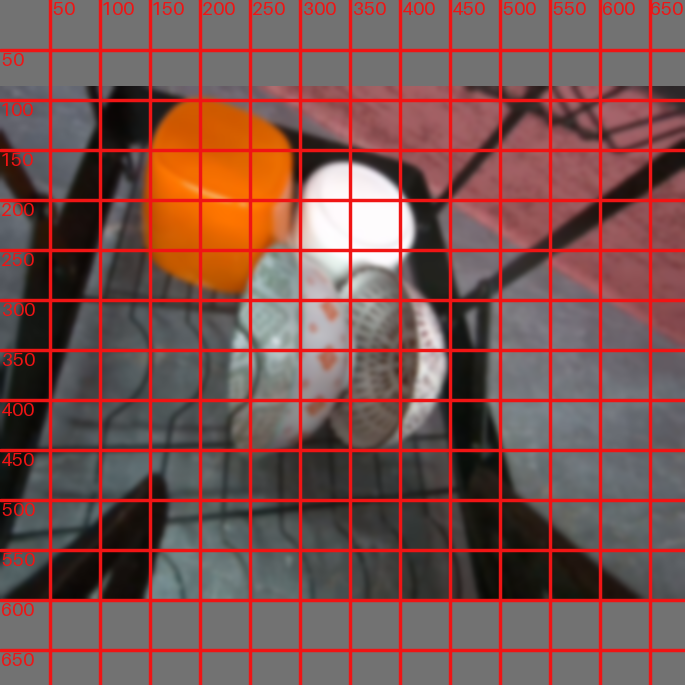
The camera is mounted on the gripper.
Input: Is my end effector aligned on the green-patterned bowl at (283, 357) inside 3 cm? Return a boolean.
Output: False
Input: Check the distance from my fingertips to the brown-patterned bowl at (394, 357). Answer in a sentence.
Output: The straight-line distance between the gripper tips and the brown-patterned bowl at (394, 357) is 16.2 cm.
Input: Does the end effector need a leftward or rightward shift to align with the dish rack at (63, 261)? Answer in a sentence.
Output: Compared with the jaws, the dish rack at (63, 261) is off to the left.
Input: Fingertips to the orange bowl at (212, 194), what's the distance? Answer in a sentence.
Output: The distance separating the orange bowl at (212, 194) from the fingertips is 15.8 cm.
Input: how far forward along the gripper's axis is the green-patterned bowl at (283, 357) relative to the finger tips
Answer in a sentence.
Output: Looking down the gripper's axis, the fingertips are behind the green-patterned bowl at (283, 357) by 13.8 cm.
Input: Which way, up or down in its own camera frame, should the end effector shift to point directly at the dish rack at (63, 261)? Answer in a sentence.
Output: The gripper, to aim squarely at the dish rack at (63, 261), must move in the image up.
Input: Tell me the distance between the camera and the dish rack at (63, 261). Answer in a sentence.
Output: As far as I can tell, the dish rack at (63, 261) is 17.3 cm from the camera.
